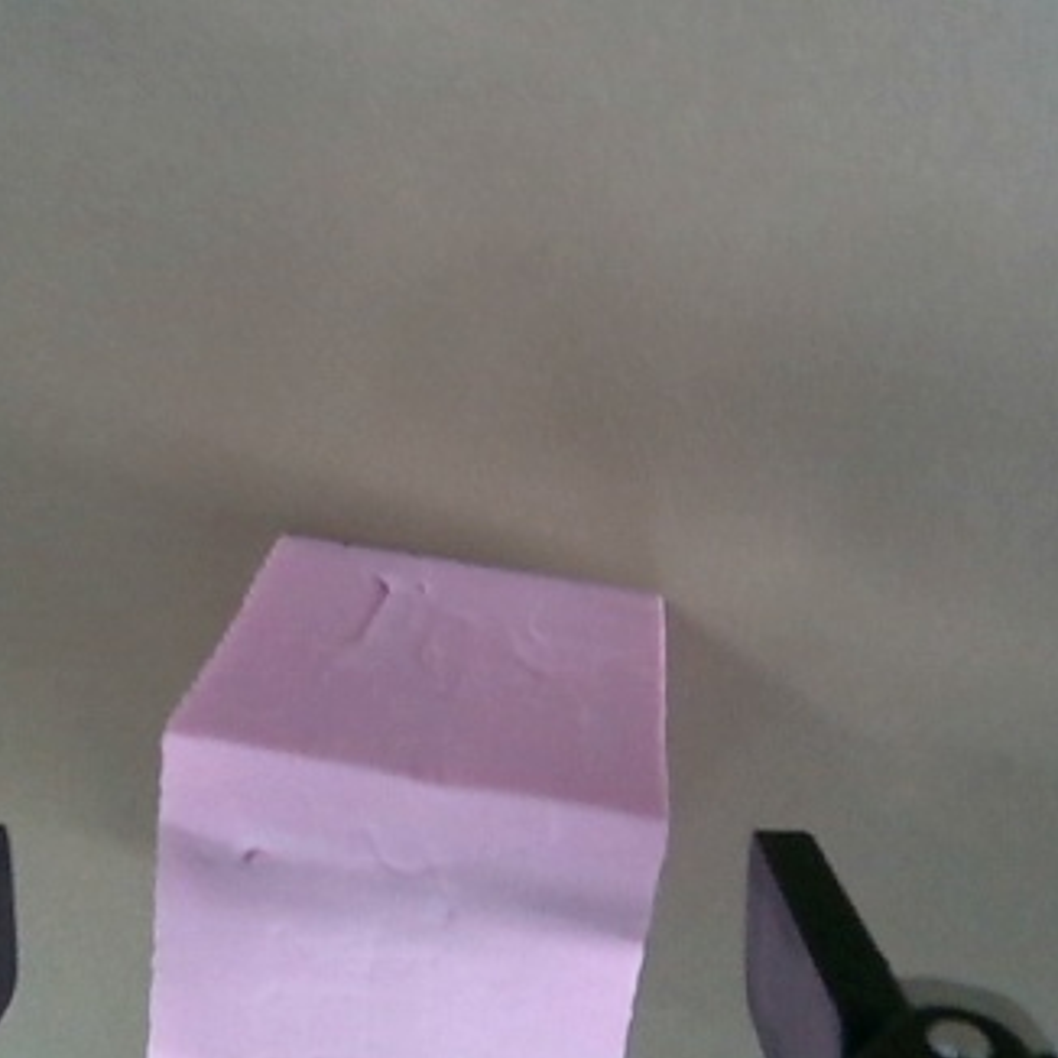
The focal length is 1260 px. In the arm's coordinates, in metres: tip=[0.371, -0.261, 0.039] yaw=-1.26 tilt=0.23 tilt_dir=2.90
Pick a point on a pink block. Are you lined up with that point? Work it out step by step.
Pink block: at (417, 809)
Where the gripper would land: (379, 901)
Gap right in the picture ≈ 0.008 m
Gap up in the picture ≈ 0.022 m
Picture right, in the arm's axes = (cos(yaw), sin(yaw)) = (cos(-1.26), sin(-1.26)) = (0.306, -0.952)
Picture up, in the arm's axes = (-sin(yaw), cos(yaw)) = (0.952, 0.306)
Move = gap right × picture right + gap up × picture up = 0.008 × (0.306, -0.952) + 0.022 × (0.952, 0.306) = (0.023, -0.001) m
Target = tip + move = (0.371, -0.261) + (0.023, -0.001) = (0.394, -0.262) m
Distance to move = √(0.023² + (-0.001)²) = 0.023 m
Lined up (within 0.02 m)? 0.023 ≥ 0.02, so no
